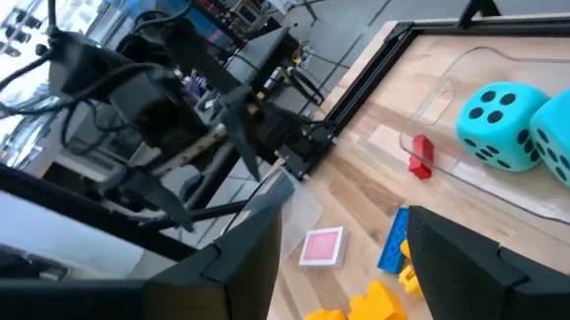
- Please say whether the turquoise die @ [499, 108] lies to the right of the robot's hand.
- Yes.
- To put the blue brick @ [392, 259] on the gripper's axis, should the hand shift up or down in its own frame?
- Down.
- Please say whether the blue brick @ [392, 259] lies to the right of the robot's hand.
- Yes.
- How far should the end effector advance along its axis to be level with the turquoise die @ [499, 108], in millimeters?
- 264 millimeters.
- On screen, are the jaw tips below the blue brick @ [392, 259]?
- No.
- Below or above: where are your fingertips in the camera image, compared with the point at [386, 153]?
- Below.
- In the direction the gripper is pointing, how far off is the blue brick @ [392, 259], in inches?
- 11.0 inches.
